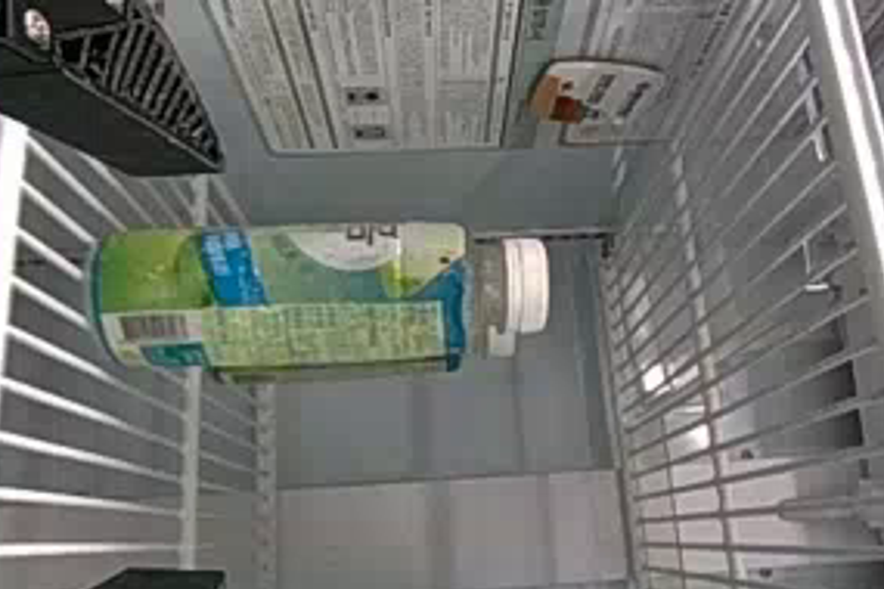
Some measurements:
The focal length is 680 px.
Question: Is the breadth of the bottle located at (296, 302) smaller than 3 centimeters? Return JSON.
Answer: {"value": false}

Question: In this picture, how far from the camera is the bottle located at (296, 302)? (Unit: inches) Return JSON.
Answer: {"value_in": 10.4}

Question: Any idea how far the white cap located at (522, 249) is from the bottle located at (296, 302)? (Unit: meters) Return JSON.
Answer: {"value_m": 0.094}

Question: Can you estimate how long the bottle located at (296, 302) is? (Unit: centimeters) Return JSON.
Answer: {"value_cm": 17.6}

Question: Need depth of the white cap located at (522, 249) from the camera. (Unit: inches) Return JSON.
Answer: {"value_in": 11.0}

